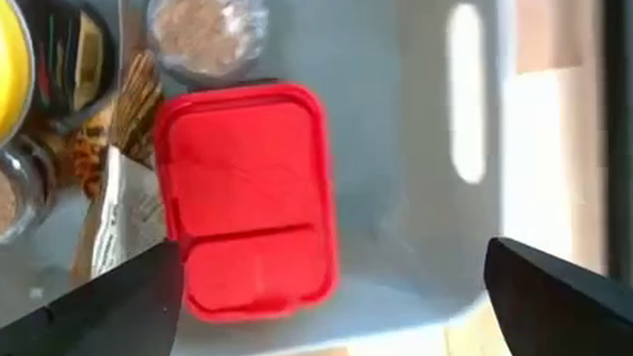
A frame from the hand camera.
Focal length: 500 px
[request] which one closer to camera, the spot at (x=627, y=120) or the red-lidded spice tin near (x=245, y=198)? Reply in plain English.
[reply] Looking at the spot at (x=627, y=120) and the red-lidded spice tin near (x=245, y=198), the camera sits closer to the red-lidded spice tin near (x=245, y=198).
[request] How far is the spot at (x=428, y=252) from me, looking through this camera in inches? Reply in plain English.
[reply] The z-distance from the camera to the spot at (x=428, y=252) is 10 inches.
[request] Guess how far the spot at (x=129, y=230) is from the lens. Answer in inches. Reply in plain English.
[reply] The camera's distance to the spot at (x=129, y=230) comes out to 6 inches.
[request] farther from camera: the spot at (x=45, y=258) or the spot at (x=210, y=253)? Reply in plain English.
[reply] Looking at the spot at (x=45, y=258) and the spot at (x=210, y=253), the one further back is the spot at (x=45, y=258).
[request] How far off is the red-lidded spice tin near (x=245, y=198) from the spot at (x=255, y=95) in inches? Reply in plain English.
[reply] distance from the spot at (x=255, y=95) to the red-lidded spice tin near (x=245, y=198) is roughly 1 inch
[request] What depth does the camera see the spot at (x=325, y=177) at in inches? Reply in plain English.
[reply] The z-distance from the camera to the spot at (x=325, y=177) is 6 inches.
